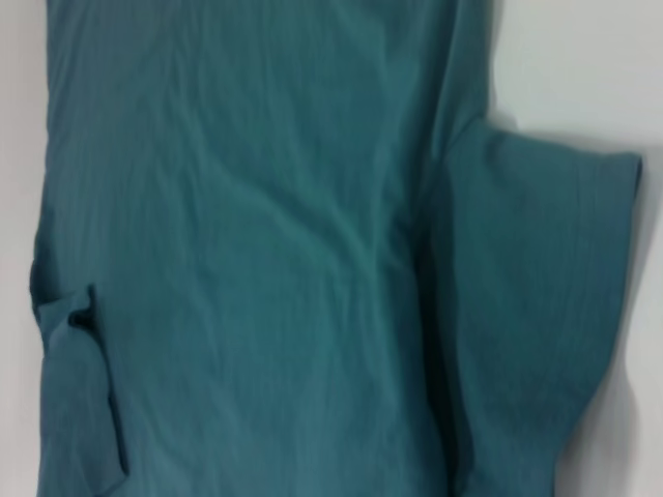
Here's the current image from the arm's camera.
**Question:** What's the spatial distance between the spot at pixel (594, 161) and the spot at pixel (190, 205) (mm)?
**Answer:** About 289 mm.

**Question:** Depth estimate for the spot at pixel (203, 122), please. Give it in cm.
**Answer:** About 44.7 cm.

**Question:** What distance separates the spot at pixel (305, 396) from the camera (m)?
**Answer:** About 0.337 m.

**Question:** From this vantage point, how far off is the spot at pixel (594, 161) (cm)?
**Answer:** About 24.1 cm.

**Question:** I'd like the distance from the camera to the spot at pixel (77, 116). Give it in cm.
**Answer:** About 61.3 cm.

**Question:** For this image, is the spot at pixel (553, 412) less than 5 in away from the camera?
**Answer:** No.

